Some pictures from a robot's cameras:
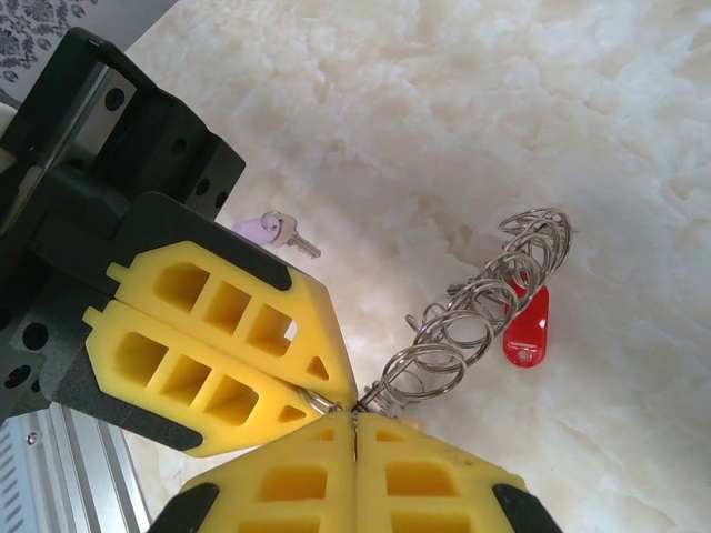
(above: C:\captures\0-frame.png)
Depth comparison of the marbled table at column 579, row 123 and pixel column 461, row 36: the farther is pixel column 461, row 36.
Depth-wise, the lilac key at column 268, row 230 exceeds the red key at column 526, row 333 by 113 millimeters.
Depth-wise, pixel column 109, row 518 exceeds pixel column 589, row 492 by 97 millimeters.
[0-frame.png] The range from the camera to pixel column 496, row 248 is 264 millimeters.
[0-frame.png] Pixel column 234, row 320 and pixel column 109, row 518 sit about 286 millimeters from each other.
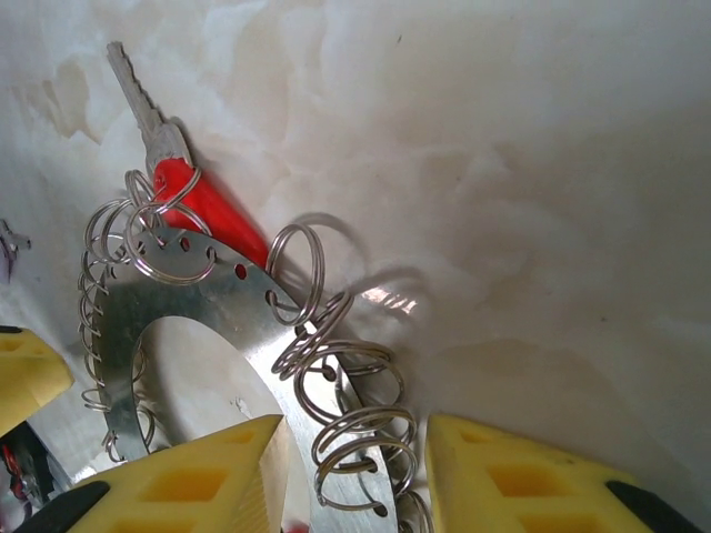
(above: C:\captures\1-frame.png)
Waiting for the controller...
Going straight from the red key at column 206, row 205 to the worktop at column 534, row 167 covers 84 millimeters.
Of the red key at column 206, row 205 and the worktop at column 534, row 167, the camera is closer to the worktop.
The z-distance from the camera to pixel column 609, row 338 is 66 millimeters.
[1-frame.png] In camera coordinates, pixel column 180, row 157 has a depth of 119 millimeters.
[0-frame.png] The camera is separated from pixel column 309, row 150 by 354 millimeters.
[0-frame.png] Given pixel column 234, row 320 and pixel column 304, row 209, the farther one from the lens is pixel column 304, row 209.
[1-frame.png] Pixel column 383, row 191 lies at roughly 84 millimeters from the camera.
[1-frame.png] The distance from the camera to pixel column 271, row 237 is 108 millimeters.
